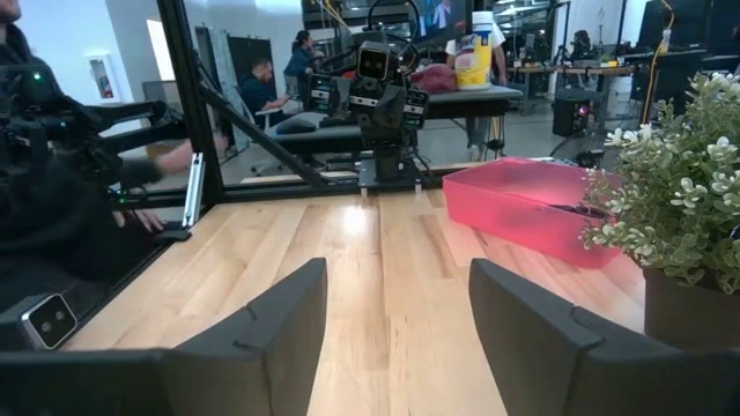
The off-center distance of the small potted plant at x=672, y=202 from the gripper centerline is 17.9 centimetres right.
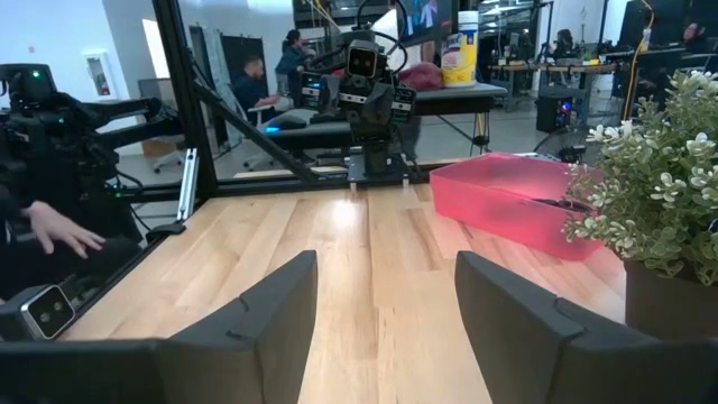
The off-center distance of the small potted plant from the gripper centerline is 17.9 centimetres right.
